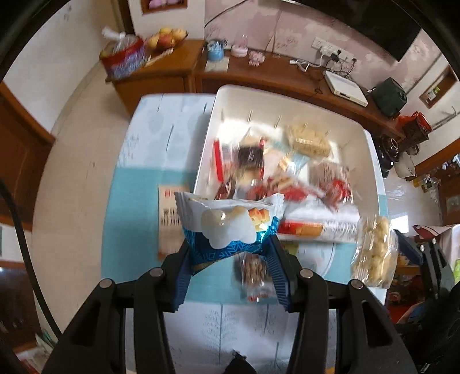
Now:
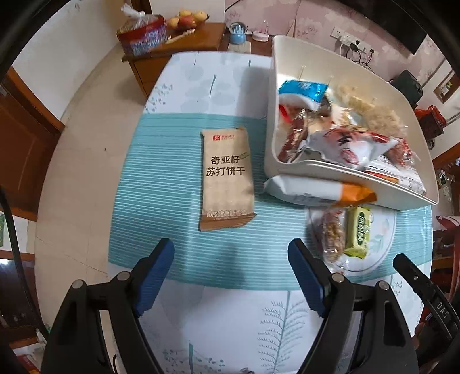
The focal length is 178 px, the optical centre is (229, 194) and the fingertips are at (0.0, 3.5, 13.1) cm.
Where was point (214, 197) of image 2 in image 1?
[165, 241]
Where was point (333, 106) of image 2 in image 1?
[267, 157]
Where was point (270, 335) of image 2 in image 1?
[211, 334]
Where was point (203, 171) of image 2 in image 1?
[158, 220]
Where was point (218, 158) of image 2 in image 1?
[167, 210]
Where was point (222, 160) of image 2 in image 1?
[171, 213]
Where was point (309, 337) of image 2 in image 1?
[245, 339]
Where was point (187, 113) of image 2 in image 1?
[149, 167]
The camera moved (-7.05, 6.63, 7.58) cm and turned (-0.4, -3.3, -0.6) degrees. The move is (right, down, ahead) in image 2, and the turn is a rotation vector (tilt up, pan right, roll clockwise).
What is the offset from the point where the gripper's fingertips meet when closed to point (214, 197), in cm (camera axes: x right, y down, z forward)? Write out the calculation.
In image 1: (165, 241)
Lens distortion: too large to triangulate
Estimated depth ≈ 19.6 cm
Right of the camera = (x − centre x) × depth / focal length = (214 − 229) × 19.6 / 178 = -1.7 cm
Down from the camera = (y − centre y) × depth / focal length = (197 − 194) × 19.6 / 178 = 0.3 cm
From the fingertips = (right, down, depth) − fingertips = (-1.7, 0.3, 19.6) − (0.0, 3.5, 13.1) = (-1.7, -3.2, 6.5) cm
Between the fingers? no
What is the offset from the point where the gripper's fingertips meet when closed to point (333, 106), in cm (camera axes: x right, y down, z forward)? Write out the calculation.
In image 1: (267, 157)
Lens distortion: too large to triangulate
Estimated depth ≈ 21.4 cm
Right of the camera ≈ 16.0 cm
Down from the camera ≈ -13.6 cm
From the fingertips = (right, down, depth) − fingertips = (16.0, -13.6, 21.4) − (0.0, 3.5, 13.1) = (16.0, -17.1, 8.3) cm
Between the fingers? no
